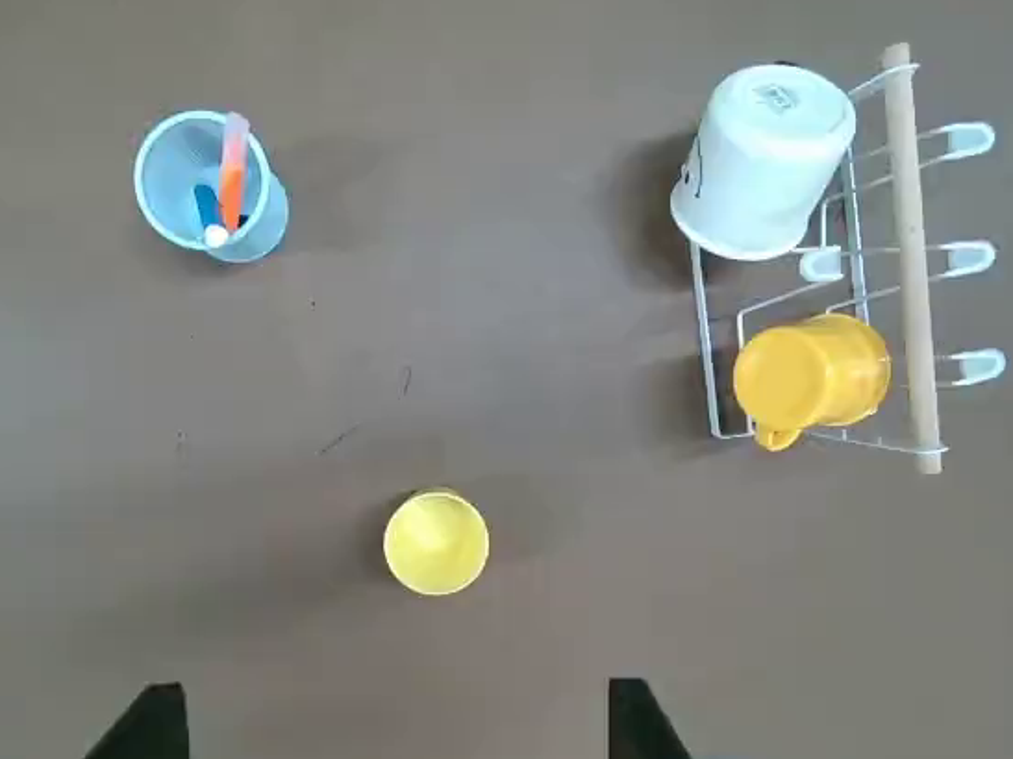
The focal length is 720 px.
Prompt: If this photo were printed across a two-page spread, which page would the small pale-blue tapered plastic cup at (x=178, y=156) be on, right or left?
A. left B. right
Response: A

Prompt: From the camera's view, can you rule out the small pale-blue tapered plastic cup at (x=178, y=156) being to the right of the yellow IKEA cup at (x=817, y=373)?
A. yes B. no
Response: A

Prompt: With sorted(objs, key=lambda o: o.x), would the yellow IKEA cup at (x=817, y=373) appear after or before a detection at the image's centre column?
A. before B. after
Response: B

